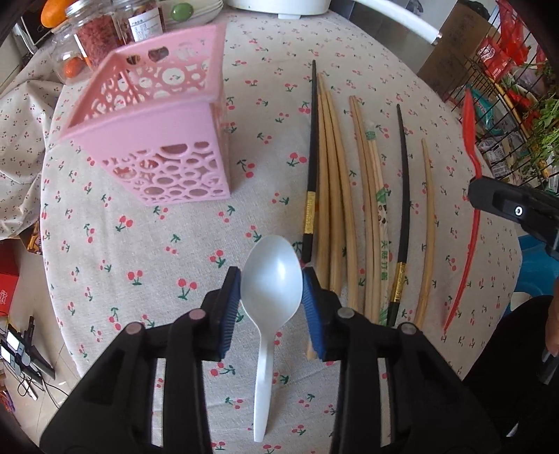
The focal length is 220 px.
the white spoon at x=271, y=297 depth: 4.6 inches
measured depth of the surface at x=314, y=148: 6.7 inches
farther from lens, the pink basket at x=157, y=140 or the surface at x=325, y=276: The surface at x=325, y=276
